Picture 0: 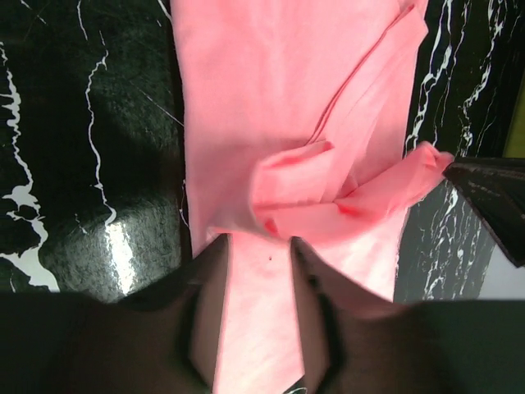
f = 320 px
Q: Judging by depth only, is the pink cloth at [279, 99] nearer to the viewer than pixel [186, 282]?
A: Nope.
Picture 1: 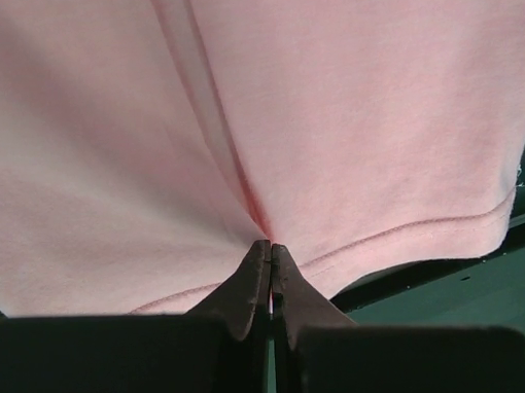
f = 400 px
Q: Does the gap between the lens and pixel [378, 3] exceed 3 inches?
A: Yep.
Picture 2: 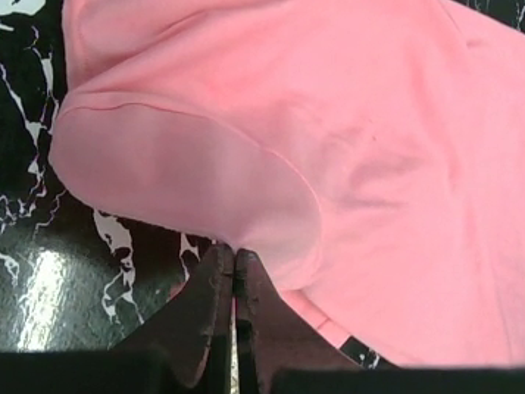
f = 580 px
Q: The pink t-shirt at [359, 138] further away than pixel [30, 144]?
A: Yep.
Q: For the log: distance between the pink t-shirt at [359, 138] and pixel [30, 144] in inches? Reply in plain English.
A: My estimate is 8.5 inches.
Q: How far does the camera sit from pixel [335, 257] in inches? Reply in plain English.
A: Roughly 15.2 inches from the viewpoint.
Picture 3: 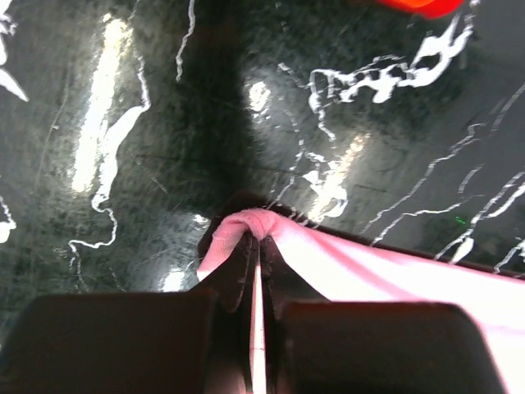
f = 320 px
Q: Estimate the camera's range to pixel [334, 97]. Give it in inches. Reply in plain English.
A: 4.9 inches.
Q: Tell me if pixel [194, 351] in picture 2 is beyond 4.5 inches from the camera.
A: Nope.
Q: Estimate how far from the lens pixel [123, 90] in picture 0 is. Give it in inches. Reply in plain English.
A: The depth is 5.6 inches.
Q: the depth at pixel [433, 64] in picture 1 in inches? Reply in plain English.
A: The depth is 5.5 inches.
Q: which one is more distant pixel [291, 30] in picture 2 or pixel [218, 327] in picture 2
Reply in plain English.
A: The more distant is pixel [291, 30] in picture 2.
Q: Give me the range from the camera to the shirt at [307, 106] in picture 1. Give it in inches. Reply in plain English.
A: Close to 5.4 inches.
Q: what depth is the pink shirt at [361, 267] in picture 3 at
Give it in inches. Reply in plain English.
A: Somewhere near 6.9 inches.
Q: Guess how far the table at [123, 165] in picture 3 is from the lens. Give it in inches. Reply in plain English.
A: Looks like 4.8 inches.
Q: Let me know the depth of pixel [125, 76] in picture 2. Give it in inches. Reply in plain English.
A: It's roughly 11.8 inches from the lens.
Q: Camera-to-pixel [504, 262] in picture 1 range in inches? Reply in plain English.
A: Around 8.6 inches.
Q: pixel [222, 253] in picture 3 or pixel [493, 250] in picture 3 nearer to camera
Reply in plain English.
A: That's pixel [222, 253] in picture 3.
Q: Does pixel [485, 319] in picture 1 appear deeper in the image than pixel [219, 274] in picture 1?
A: Yep.
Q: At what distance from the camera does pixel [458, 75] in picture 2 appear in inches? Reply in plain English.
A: 17.8 inches, roughly.
